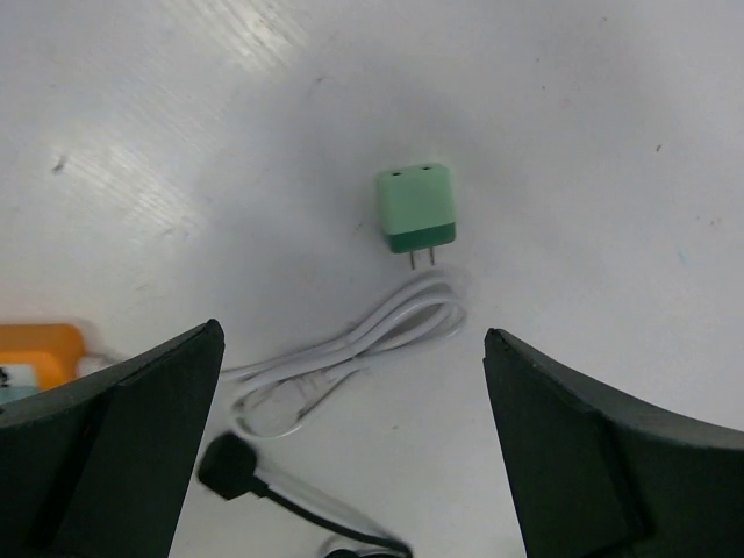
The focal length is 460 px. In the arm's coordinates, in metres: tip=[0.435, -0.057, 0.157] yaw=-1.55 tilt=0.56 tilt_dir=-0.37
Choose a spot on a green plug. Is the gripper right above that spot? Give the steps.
Green plug: pixel (414, 194)
Spot straight below the gripper: (310, 228)
Error right in the image ~ 0.057 m
Error up in the image ~ 0.024 m
Image right, in the arm's axes = (cos(yaw), sin(yaw)) = (cos(-1.55), sin(-1.55)) = (0.021, -1.000)
Image up, in the arm's axes = (-sin(yaw), cos(yaw)) = (1.000, 0.021)
Move = error right * image right + error up * image up = 0.057 * (0.021, -1.000) + 0.024 * (1.000, 0.021) = (0.025, -0.056) m
Target = tip + move = (0.435, -0.057) + (0.025, -0.056) = (0.460, -0.113) m
Distance to move = sqrt(0.025**2 + (-0.056)**2) = 0.061 m
Lined up (within 0.02 m)? 0.061 >= 0.02, so no
